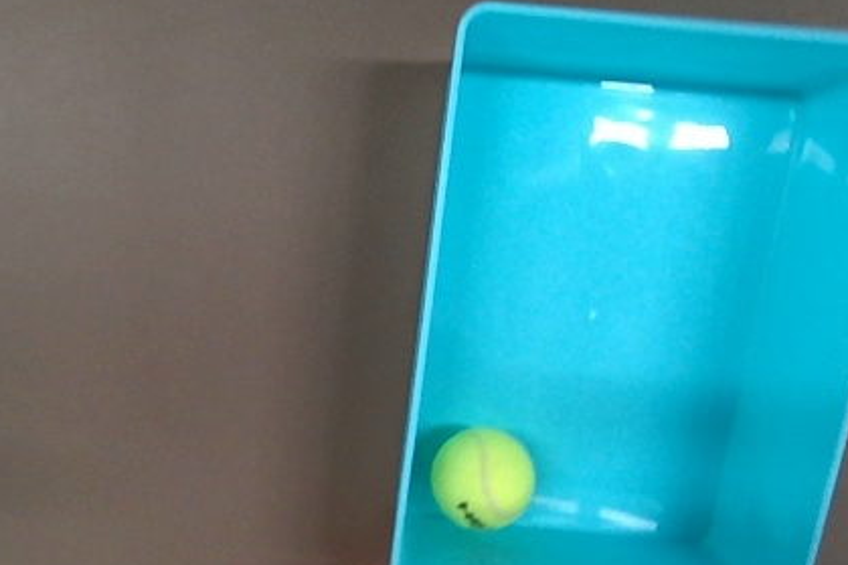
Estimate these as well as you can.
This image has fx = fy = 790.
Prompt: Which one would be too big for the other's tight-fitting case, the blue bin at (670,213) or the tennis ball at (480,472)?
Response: the blue bin

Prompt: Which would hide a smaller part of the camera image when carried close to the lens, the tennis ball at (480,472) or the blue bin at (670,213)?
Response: the tennis ball

